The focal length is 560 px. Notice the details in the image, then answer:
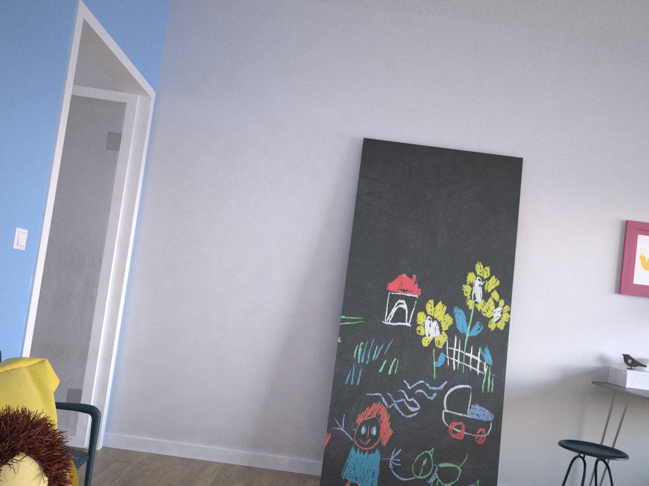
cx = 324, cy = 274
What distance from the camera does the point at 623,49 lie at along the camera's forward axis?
11.2ft

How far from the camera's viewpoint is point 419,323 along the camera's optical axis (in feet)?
10.5

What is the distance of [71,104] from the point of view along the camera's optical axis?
10.8 feet

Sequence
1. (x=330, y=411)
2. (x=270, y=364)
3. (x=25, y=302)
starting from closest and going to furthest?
(x=25, y=302) → (x=330, y=411) → (x=270, y=364)

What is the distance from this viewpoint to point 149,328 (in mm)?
3335

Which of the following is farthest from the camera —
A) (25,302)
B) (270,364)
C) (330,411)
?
(270,364)

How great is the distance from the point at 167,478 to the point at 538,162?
2.76 metres

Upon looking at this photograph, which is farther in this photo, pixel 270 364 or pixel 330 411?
pixel 270 364

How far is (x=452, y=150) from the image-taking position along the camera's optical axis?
132 inches

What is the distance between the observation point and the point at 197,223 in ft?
11.1

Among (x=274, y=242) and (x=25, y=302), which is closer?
(x=25, y=302)

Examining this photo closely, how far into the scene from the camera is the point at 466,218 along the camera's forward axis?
3.29m

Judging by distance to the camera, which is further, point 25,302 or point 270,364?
point 270,364

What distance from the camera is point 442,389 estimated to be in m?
3.13

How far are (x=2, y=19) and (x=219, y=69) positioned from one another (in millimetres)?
1647

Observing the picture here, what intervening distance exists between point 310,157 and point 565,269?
65.4 inches

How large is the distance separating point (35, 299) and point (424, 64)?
252 cm

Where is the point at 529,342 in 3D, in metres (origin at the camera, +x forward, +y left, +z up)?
(3.31, -1.21, -0.40)

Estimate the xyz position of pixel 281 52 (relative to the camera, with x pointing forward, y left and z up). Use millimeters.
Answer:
(3427, 265, 1356)

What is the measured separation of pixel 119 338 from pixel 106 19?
1738mm

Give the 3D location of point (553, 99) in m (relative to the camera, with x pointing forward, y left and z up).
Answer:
(3.40, -1.39, 1.06)

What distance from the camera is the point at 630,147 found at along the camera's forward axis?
3375 millimetres

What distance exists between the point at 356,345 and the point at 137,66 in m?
1.96
